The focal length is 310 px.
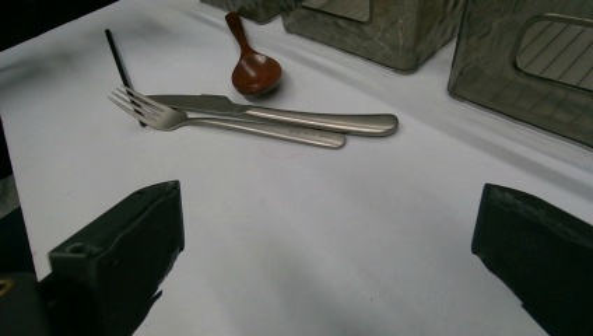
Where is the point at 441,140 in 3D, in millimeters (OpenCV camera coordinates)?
(88, -16, 184)

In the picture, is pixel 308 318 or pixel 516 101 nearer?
pixel 308 318

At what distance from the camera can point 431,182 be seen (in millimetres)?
168

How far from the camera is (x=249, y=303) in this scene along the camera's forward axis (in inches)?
5.73

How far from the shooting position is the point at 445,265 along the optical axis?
5.48 inches

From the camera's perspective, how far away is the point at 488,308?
0.125 metres

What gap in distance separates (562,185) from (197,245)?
0.637 ft

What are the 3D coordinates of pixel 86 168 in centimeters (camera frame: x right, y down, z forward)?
(-16.3, 0.1, 23.5)

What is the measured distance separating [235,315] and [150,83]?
0.245 metres

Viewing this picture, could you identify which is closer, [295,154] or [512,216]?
[512,216]

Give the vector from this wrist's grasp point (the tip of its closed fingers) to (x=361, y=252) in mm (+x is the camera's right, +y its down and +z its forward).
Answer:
(24, 35, 38)

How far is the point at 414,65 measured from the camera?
0.224 m

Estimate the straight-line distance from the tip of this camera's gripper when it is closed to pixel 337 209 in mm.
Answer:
60

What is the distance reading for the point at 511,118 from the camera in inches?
7.25

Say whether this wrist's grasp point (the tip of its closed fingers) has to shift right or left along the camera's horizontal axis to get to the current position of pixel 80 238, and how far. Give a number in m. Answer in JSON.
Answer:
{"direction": "left", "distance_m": 0.048}

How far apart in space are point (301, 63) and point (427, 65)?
0.334 feet

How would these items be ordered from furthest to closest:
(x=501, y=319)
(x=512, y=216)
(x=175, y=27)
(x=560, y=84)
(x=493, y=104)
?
1. (x=175, y=27)
2. (x=493, y=104)
3. (x=560, y=84)
4. (x=501, y=319)
5. (x=512, y=216)

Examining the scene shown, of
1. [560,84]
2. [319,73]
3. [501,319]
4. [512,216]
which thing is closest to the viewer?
[512,216]

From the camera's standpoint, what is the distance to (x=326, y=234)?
160 millimetres

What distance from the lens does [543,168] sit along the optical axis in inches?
6.30

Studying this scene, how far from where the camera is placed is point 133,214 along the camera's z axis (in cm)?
6.3

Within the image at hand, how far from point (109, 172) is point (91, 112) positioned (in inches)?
3.87

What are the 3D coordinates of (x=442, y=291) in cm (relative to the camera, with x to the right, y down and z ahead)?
(6.4, 5.4, 13.2)

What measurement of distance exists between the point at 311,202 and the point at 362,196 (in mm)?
29

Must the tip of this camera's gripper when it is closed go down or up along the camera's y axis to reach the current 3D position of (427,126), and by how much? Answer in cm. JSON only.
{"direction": "up", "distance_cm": 3.3}

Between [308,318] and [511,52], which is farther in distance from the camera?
[511,52]

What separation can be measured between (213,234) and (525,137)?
0.188 meters
